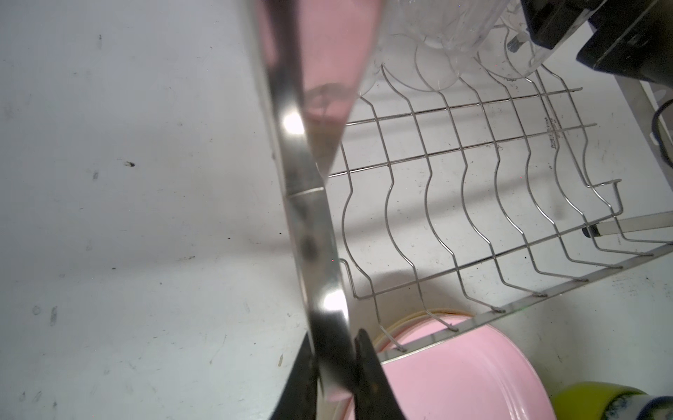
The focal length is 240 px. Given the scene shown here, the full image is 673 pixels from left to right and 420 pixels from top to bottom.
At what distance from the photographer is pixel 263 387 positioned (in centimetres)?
18.3

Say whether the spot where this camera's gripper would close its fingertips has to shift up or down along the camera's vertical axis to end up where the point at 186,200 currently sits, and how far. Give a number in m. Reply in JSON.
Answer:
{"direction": "up", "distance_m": 0.054}

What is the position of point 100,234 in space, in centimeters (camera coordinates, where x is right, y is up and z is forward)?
(-17.7, -2.1, 17.8)

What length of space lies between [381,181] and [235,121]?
0.487 ft

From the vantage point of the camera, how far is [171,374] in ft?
0.560

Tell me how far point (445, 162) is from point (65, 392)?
0.347 m

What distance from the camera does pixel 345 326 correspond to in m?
0.069

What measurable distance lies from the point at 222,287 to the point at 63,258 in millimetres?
109

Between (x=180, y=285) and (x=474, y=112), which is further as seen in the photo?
(x=474, y=112)

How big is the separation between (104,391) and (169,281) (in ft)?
0.238

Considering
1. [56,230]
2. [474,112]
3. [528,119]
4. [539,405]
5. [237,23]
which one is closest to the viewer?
[56,230]

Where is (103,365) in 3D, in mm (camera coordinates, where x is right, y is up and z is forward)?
(-160, -104, 163)

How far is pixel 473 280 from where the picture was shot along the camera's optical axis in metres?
0.241

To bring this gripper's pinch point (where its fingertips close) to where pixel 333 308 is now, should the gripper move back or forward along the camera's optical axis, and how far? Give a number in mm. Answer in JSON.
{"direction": "back", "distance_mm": 26}

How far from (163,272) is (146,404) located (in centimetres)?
8.3

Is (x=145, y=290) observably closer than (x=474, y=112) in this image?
Yes

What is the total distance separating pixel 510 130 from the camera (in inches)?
11.32

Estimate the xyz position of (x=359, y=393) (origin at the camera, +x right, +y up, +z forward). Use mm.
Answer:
(6, -48, 63)

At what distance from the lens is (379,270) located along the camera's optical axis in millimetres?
221

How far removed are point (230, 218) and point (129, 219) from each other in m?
0.073

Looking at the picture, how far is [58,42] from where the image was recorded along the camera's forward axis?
7.88 inches

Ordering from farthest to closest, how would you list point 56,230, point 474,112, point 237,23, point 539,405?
point 474,112 > point 237,23 > point 539,405 > point 56,230

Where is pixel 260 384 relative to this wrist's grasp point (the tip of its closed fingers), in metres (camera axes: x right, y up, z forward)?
(-0.057, -0.079, 0.089)

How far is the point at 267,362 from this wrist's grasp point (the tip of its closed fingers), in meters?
0.126

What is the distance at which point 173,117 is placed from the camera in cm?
20.9

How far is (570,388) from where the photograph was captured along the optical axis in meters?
0.220

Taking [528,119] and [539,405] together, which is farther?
[528,119]
